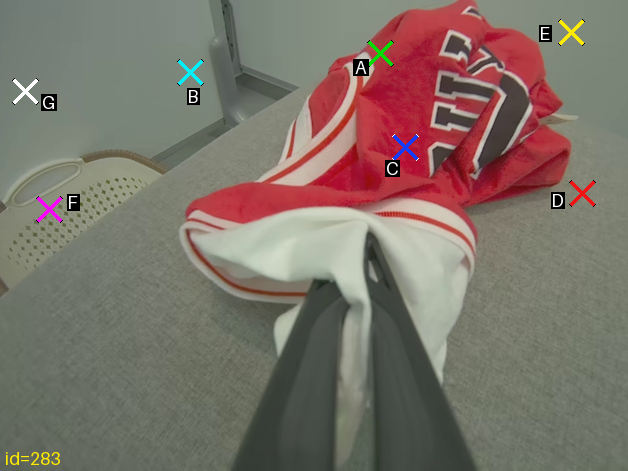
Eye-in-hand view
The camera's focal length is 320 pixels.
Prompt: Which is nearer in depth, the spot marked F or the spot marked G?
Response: the spot marked G

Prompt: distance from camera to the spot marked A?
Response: 0.177 m

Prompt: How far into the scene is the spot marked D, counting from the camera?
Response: 0.204 m

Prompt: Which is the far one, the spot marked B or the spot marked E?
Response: the spot marked B

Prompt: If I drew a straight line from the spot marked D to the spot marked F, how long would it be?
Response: 0.671 m

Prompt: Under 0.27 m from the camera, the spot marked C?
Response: yes

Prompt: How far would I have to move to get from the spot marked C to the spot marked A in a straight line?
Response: 0.064 m

